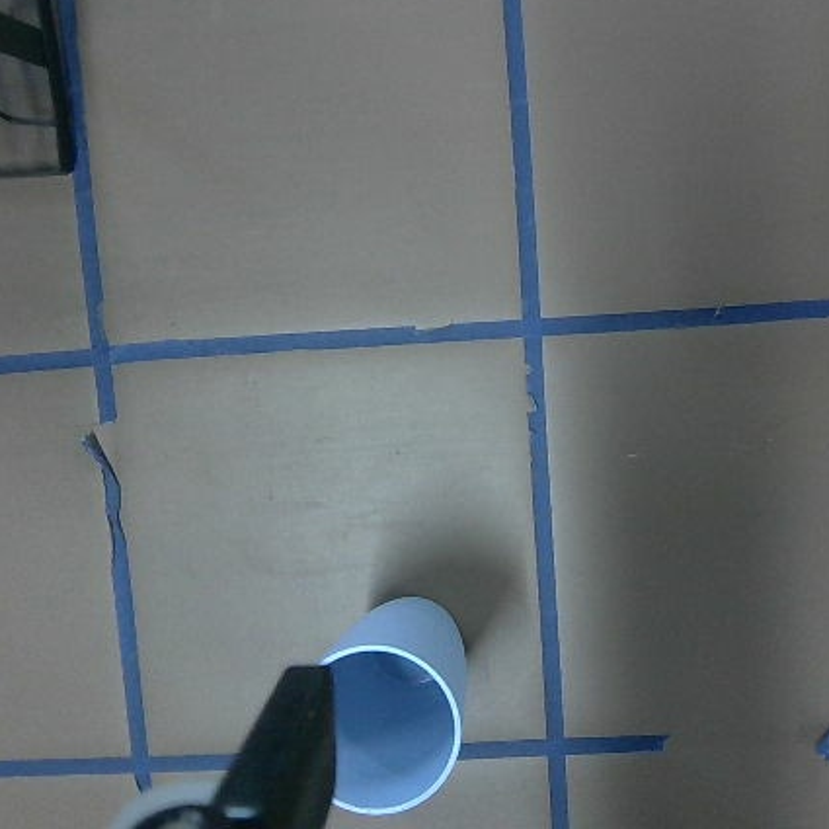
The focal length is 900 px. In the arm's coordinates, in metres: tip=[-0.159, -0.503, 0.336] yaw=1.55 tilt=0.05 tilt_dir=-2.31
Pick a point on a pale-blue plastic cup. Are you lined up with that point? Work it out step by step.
Pale-blue plastic cup: at (406, 693)
Spot straight below the gripper: (576, 423)
Error right in the image: about -0.096 m
Error up in the image: about -0.151 m
Image right, in the arm's axes = (cos(yaw), sin(yaw)) = (cos(1.55), sin(1.55)) = (0.021, 1.000)
Image up, in the arm's axes = (-sin(yaw), cos(yaw)) = (-1.000, 0.021)
Move = error right * image right + error up * image up = -0.096 * (0.021, 1.000) + (-0.151) * (-1.000, 0.021) = (0.149, -0.099) m
Goal = tip + move = (-0.159, -0.503) + (0.149, -0.099) = (-0.010, -0.602) m
Distance to move = sqrt(0.149^2 + (-0.099)^2) = 0.179 m
Lined up (within 0.02 m)? 0.179 >= 0.02, so no
